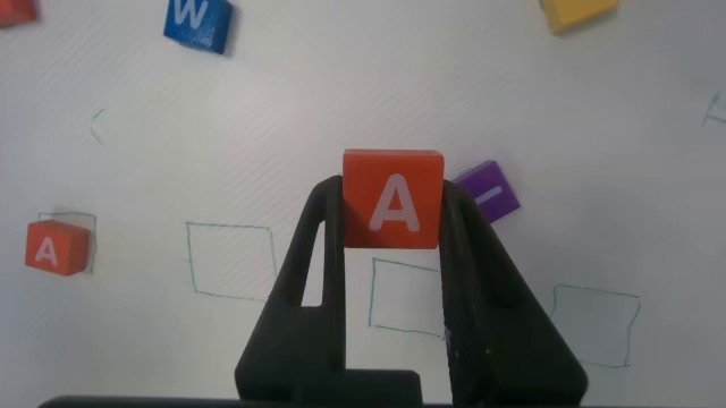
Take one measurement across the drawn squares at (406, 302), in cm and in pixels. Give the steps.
Actual size: about 4.5 cm
Edge pixels: (403, 331), (411, 264)
Size in pixels = sqrt((411 - 403)^2 + (331 - 264)^2) = 67 px
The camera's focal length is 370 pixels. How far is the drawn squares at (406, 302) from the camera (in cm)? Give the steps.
Depth = focal length * actual size / size in pixels = 370 * 4.5 / 67 = 24.9 cm
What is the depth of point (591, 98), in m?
0.204
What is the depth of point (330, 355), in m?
0.070
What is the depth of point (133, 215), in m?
0.241
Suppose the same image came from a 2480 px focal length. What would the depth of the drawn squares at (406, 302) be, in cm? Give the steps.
Depth = focal length * actual size / size in pixels = 2480 * 4.5 / 67 = 166.6 cm
